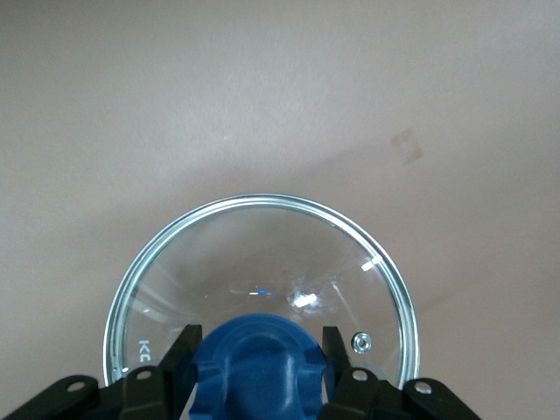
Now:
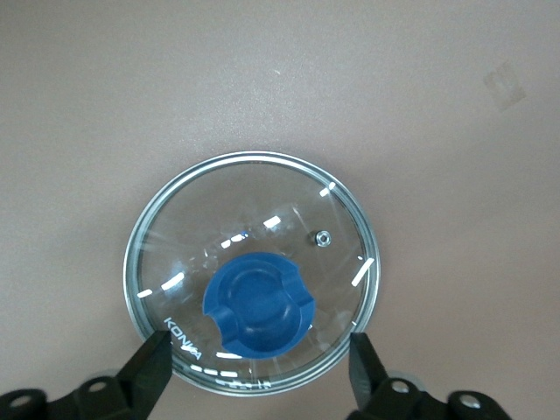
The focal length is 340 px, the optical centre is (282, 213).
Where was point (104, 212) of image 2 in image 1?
[81, 217]
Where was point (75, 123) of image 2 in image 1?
[64, 146]
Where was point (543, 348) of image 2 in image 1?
[429, 353]
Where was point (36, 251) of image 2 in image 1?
[22, 244]
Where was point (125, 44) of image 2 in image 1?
[110, 89]
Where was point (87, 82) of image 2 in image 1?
[77, 115]
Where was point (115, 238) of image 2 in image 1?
[89, 239]
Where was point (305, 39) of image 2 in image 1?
[253, 98]
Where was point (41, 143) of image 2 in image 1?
[35, 159]
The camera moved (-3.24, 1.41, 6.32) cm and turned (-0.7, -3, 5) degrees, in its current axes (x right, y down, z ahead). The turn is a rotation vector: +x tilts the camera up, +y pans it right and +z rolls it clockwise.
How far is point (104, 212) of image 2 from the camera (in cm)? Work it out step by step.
In image 1: (81, 217)
Lens distortion: small
Without the rotation = (81, 217) rotated by (0.7, 3, -5) degrees = (105, 229)
Shift in y = 229 - 212 = 17 px
Pixels from centre = 229 - 213 = 16 px
Depth = (focal length * move down - pixels from centre * move ahead) / shift = (340 * 1.41 - 16 * 6.32) / 17 = (479.4 - 101.12) / 17 = 378.28 / 17 = 22.3 cm
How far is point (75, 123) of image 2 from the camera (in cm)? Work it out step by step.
In image 1: (64, 146)
Lens distortion: small
Without the rotation = (64, 146) rotated by (0.7, 3, -5) degrees = (83, 162)
Shift in y = 162 - 123 = 39 px
Pixels from centre = 162 - 213 = -51 px
Depth = (focal length * move down - pixels from centre * move ahead) / shift = (340 * 1.41 - (-51) * 6.32) / 39 = (479.4 - (-322.32)) / 39 = 801.72 / 39 = 20.6 cm
